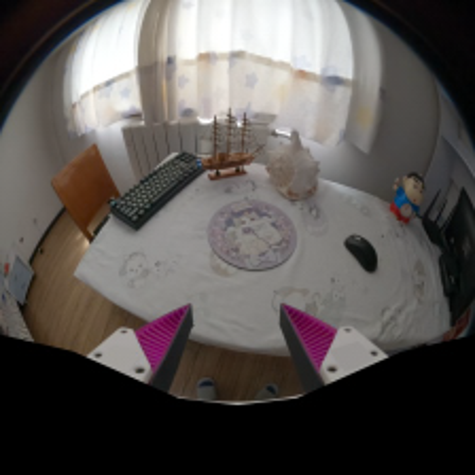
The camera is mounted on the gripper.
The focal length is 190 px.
With the photo rotated by one half turn, is the dark mouse to the right or left of the model ship?
Answer: Left.
When passing the model ship over to the dark mouse, does the object travel leftward in the photo?
Answer: No.
